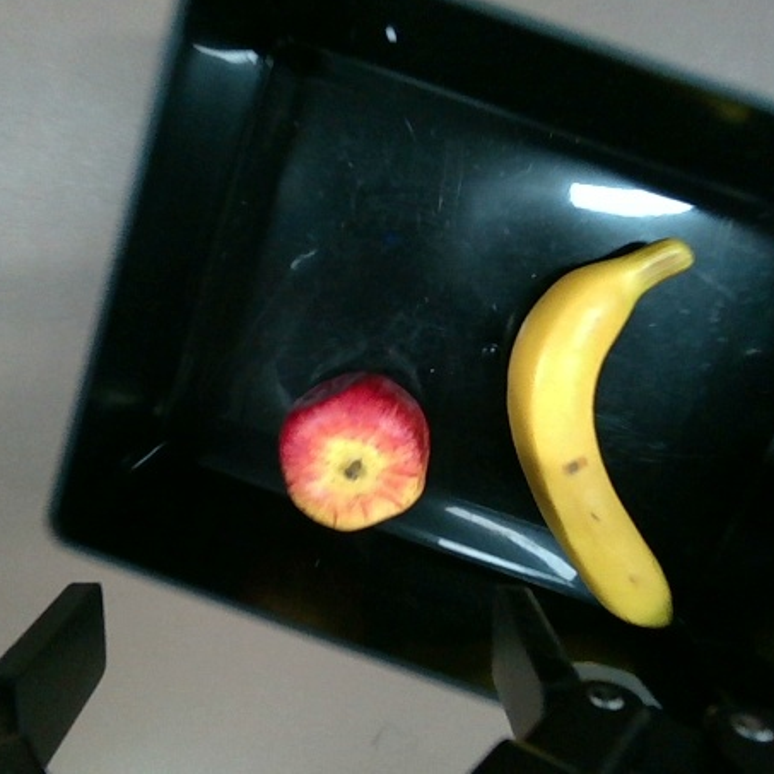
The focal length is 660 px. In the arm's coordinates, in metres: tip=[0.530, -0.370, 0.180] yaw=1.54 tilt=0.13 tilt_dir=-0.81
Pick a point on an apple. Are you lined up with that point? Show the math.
Apple: pixel (356, 451)
Where the gripper would land: (343, 461)
Error right in the picture ≈ 0.005 m
Error up in the picture ≈ 0.005 m
Picture right, in the arm's axes = (cos(yaw), sin(yaw)) = (cos(1.54), sin(1.54)) = (0.031, 1.000)
Picture up, in the arm's axes = (-sin(yaw), cos(yaw)) = (-1.000, 0.031)
Move = error right × picture right + error up × picture up = 0.005 × (0.031, 1.000) + 0.005 × (-1.000, 0.031) = (-0.005, 0.005) m
New position = tip + move = (0.530, -0.370) + (-0.005, 0.005) = (0.525, -0.365) m
Length of the move = √((-0.005)² + 0.005²) = 0.007 m
Lined up (within 0.02 m)? 0.007 < 0.02, so yes
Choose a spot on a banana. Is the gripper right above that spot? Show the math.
Banana: pixel (576, 441)
Where the gripper would land: (343, 461)
Error right in the picture ≈ 0.104 m
Error up in the picture ≈ 0.003 m
Picture right, in the arm's axes = (cos(yaw), sin(yaw)) = (cos(1.54), sin(1.54)) = (0.031, 1.000)
Picture up, in the arm's axes = (-sin(yaw), cos(yaw)) = (-1.000, 0.031)
Move = error right × picture right + error up × picture up = 0.104 × (0.031, 1.000) + 0.003 × (-1.000, 0.031) = (0.000, 0.104) m
New position = tip + move = (0.530, -0.370) + (0.000, 0.104) = (0.530, -0.266) m
Length of the move = √(0.000² + 0.104²) = 0.104 m
Lined up (within 0.02 m)? 0.104 ≥ 0.02, so no
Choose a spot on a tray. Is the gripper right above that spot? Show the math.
Tray: pixel (352, 176)
Where the gripper would land: (343, 461)
Error right in the picture ≈ 0.001 m
Error up in the picture ≈ 0.126 m
Picture right, in the arm's axes = (cos(yaw), sin(yaw)) = (cos(1.54), sin(1.54)) = (0.031, 1.000)
Picture up, in the arm's axes = (-sin(yaw), cos(yaw)) = (-1.000, 0.031)
Move = error right × picture right + error up × picture up = 0.001 × (0.031, 1.000) + 0.126 × (-1.000, 0.031) = (-0.126, 0.005) m
New position = tip + move = (0.530, -0.370) + (-0.126, 0.005) = (0.404, -0.365) m
Length of the move = √((-0.126)² + 0.005²) = 0.126 m
Lined up (within 0.02 m)? 0.126 ≥ 0.02, so no
